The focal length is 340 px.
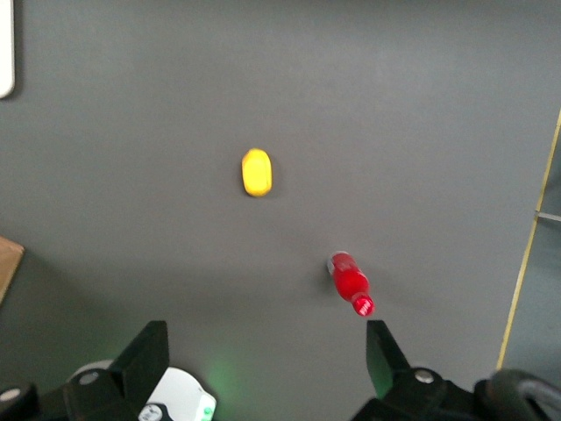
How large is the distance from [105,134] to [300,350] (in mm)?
551

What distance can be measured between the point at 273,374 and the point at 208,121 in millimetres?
515

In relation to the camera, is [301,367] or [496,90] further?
[301,367]

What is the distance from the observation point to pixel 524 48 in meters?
0.601

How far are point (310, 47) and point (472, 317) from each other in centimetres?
61.5

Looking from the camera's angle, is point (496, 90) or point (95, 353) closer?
point (496, 90)

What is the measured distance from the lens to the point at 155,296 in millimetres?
649

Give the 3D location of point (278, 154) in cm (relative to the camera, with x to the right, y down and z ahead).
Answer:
(-1.2, -10.1, 61.3)

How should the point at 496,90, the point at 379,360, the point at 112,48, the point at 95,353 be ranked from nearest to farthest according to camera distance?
the point at 379,360, the point at 112,48, the point at 496,90, the point at 95,353

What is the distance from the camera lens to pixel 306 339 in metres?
0.679

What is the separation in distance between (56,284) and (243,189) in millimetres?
400

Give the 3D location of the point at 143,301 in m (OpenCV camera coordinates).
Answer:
(-0.273, 0.175, 0.649)

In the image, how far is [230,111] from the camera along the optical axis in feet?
1.957

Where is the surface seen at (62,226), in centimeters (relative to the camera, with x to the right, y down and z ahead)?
(-41.0, 2.9, 61.8)

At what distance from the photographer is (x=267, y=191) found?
2.043 ft

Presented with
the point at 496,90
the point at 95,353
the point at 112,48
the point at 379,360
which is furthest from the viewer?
the point at 95,353

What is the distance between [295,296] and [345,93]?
15.38 inches

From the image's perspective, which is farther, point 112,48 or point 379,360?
point 112,48

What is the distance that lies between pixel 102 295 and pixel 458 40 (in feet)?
2.641

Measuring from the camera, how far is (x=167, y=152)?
1.979ft

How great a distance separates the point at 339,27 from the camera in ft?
1.905

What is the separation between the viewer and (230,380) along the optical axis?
2.252 feet

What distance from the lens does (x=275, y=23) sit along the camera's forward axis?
0.575 meters
